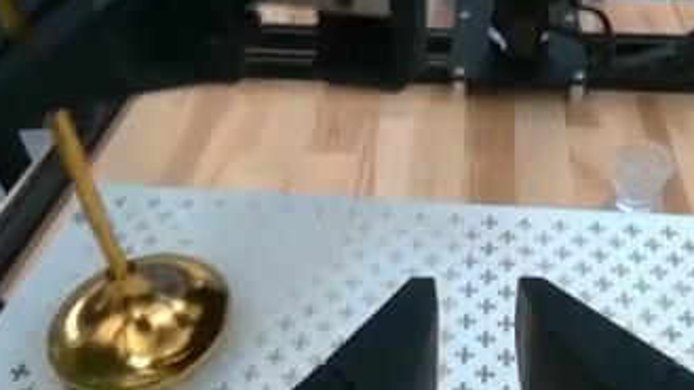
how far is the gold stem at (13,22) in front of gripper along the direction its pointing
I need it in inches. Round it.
About 4 inches, forward only.
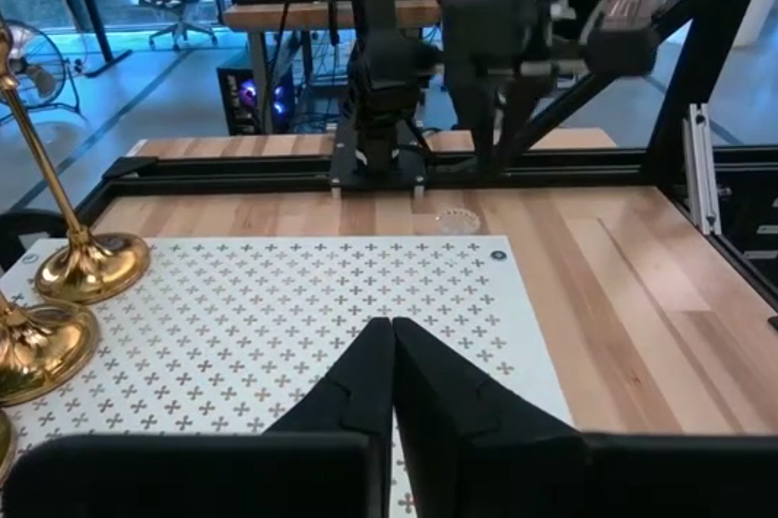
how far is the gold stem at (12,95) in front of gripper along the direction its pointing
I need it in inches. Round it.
About 6 inches, forward only.
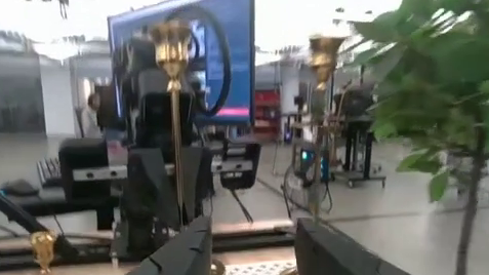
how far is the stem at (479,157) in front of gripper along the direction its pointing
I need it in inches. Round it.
About 7 inches, forward only.
